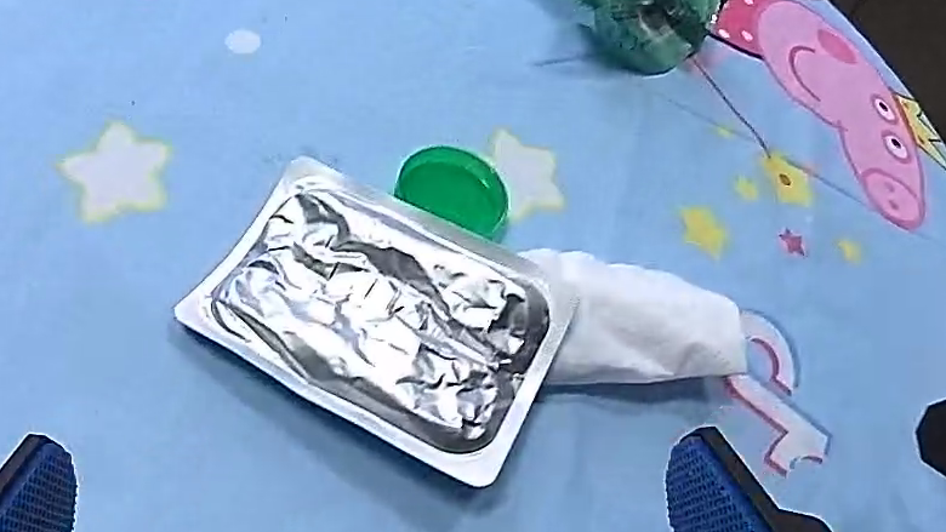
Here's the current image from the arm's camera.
> Imagine looking back at the camera from the far side of the scene. Would the flat silver foil pouch be on your right or left compared to the crumpled white tissue?
(A) right (B) left
A
> If the photo were rotated 90 degrees counterclockwise, would the green bottle cap near (451,188) appear below or above the crumpled white tissue?
(A) above (B) below
B
